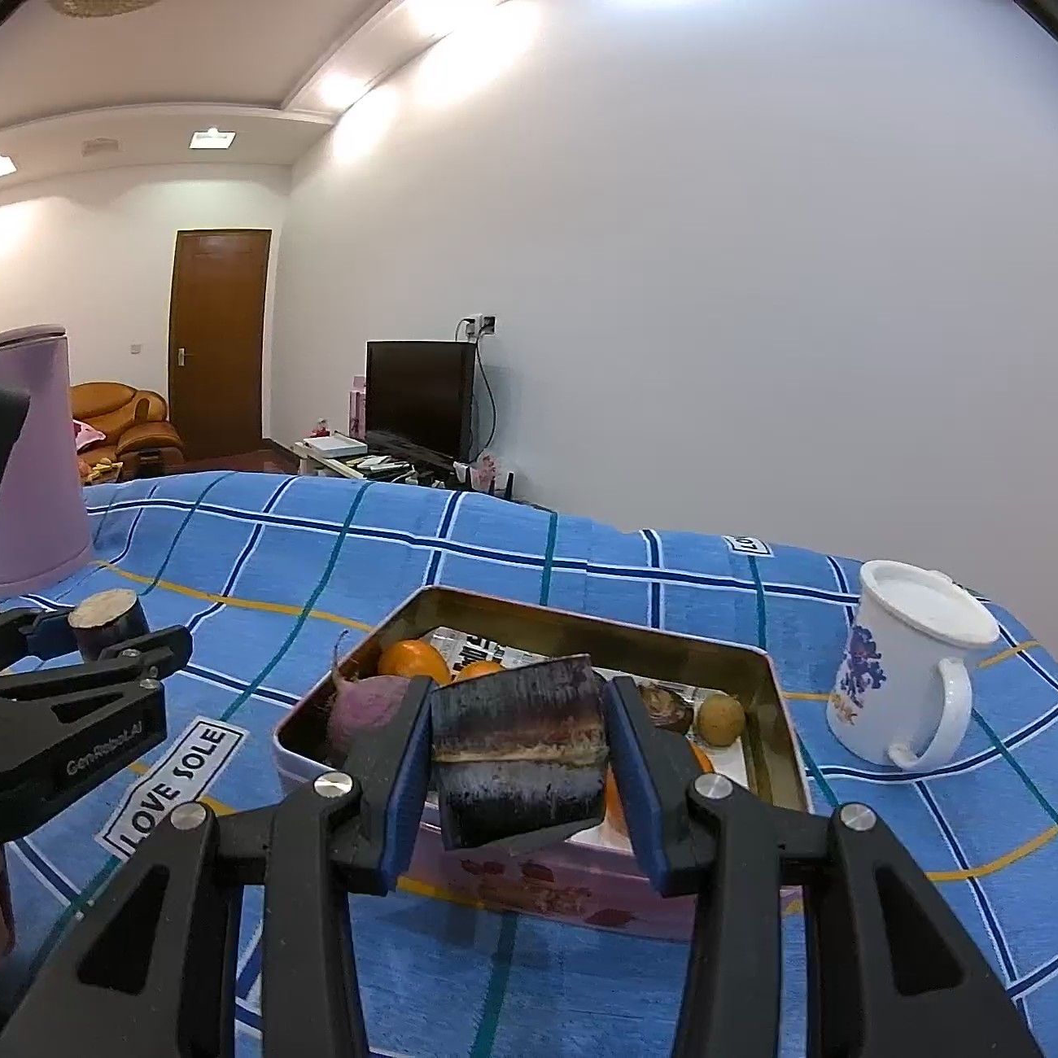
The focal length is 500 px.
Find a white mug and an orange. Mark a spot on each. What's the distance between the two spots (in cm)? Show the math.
White mug: at (903, 696), depth ≈ 20.2 cm
Orange: at (411, 655), depth ≈ 23.9 cm
Gap in the image plane ≈ 26.0 cm
Depth gap = 23.9 - 20.2 = 3.7 cm
Straight-line distance = √(gap in the image plane² + depth gap²) = √(26.0² + 3.7²) = 26.3 cm
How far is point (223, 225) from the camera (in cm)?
301.9
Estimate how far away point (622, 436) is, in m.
1.441
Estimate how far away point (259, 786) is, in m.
0.184
